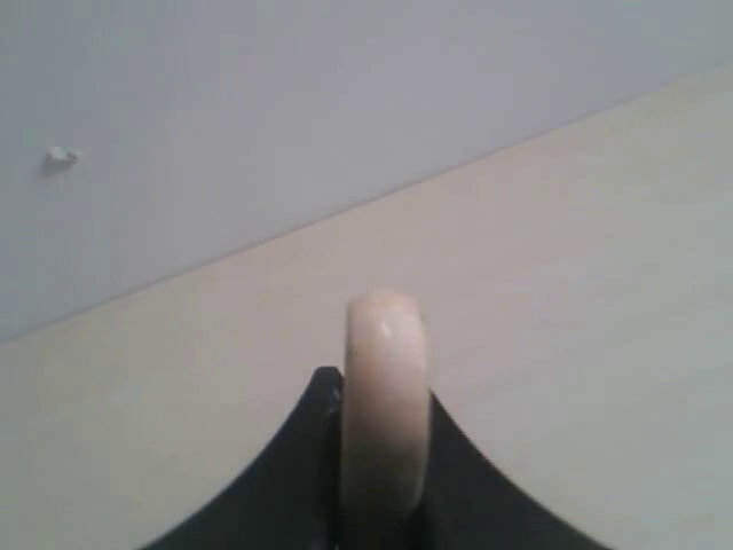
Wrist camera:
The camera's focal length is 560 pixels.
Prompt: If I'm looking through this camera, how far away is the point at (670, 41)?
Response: 49.3 cm

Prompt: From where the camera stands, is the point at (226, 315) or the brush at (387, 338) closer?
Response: the brush at (387, 338)

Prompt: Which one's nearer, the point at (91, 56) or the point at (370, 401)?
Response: the point at (370, 401)

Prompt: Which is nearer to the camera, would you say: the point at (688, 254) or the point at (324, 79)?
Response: the point at (688, 254)

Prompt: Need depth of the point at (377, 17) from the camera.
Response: 41.4 cm

